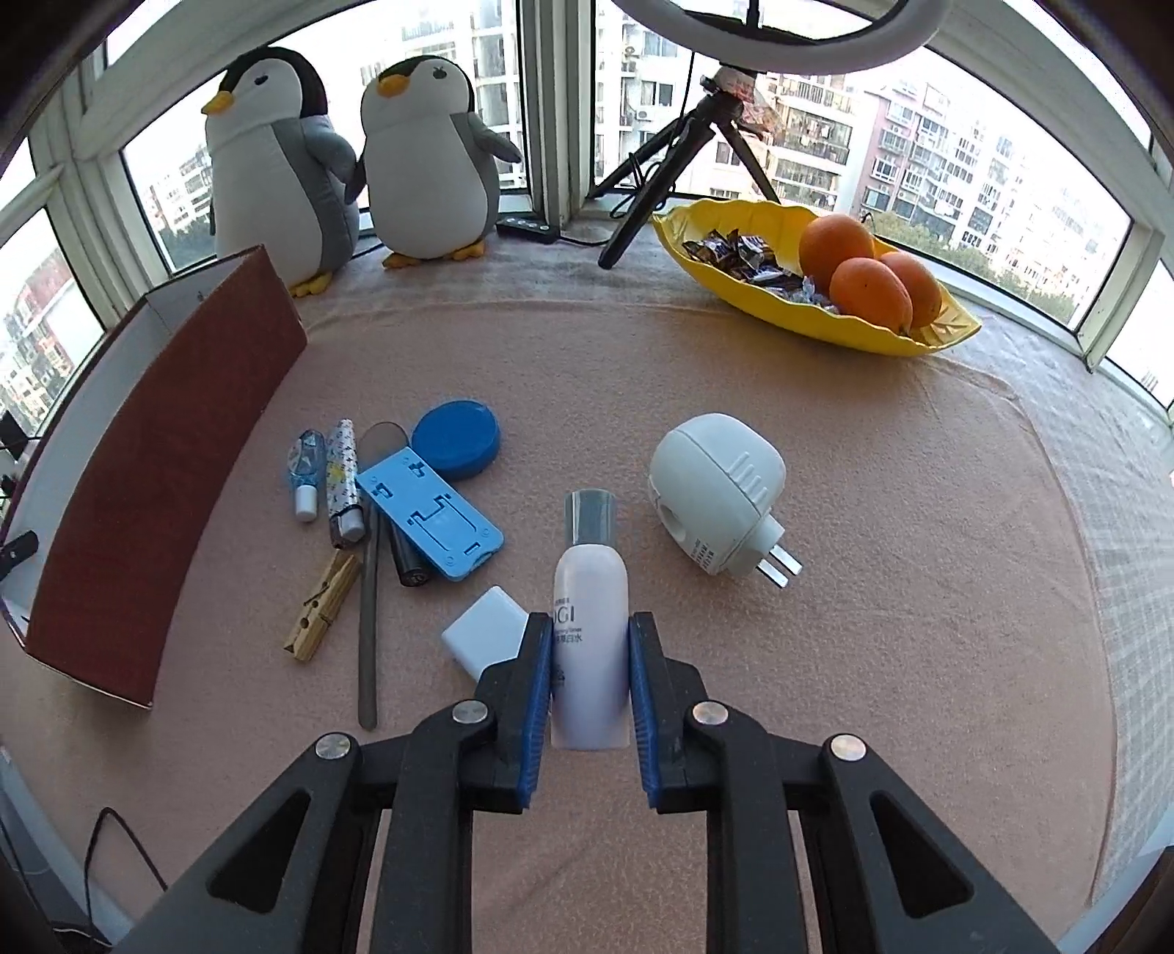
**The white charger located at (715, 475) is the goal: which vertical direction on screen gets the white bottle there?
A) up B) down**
A

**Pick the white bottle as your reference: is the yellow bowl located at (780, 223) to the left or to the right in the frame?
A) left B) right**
B

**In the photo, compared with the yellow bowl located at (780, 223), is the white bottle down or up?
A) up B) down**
B

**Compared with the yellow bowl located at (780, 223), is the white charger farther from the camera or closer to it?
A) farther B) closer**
B

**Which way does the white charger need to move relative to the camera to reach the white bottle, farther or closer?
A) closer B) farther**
A

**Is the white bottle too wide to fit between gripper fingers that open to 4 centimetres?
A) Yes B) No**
B

